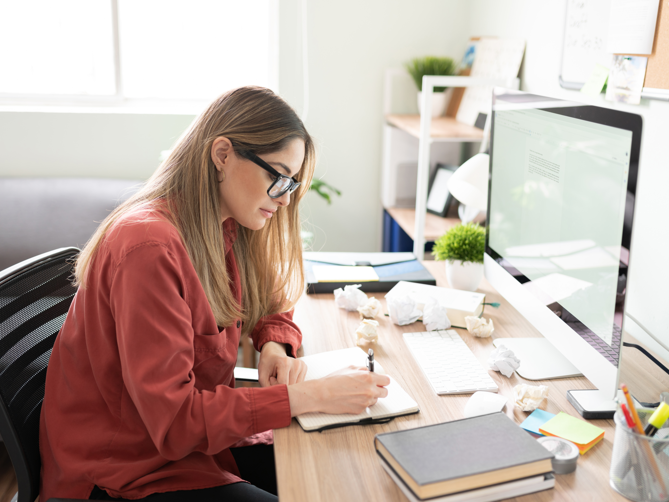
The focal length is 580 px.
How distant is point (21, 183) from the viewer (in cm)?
236

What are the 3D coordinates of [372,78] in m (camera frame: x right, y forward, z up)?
(0.17, 2.55, 0.76)

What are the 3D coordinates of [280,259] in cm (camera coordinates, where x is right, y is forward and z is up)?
(-12, 126, -2)

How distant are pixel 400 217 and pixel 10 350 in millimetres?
1610

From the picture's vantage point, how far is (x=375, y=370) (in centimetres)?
105

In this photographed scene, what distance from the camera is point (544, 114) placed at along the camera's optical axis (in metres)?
1.03

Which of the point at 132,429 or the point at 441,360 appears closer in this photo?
the point at 132,429

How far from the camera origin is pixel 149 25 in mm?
2604

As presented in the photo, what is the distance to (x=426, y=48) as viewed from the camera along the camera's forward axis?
8.33 ft

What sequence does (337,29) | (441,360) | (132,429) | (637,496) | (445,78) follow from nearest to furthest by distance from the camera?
(637,496)
(132,429)
(441,360)
(445,78)
(337,29)

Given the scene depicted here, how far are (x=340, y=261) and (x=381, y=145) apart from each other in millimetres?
1141

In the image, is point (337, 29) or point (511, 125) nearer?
point (511, 125)

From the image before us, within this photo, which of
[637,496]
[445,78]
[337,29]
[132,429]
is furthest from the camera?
[337,29]

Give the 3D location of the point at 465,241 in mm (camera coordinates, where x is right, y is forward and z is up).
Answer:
(331, 1458, 23)

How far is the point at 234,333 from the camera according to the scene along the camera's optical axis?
108cm

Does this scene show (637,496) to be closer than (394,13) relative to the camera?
Yes

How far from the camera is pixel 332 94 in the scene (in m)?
2.55

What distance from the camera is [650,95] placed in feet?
3.89

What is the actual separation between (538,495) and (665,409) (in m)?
0.19

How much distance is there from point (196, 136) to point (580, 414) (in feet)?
2.57

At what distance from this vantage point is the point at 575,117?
36.0 inches

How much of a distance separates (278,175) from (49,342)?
1.80 feet

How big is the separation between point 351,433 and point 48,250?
1824mm
